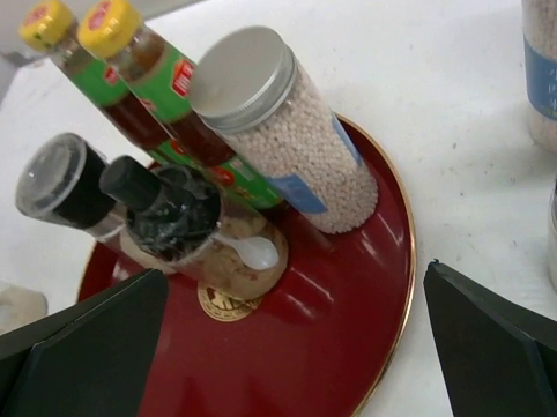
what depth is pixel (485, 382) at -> 9.5cm
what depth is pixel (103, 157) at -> 32.4cm
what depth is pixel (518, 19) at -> 34.3cm
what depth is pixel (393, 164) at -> 31.0cm
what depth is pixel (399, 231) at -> 30.8cm
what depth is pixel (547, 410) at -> 6.9cm
